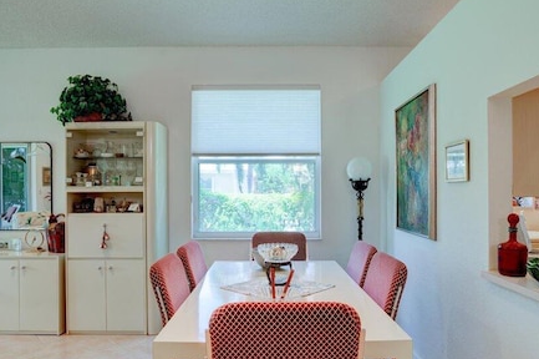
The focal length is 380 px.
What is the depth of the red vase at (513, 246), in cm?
178.2
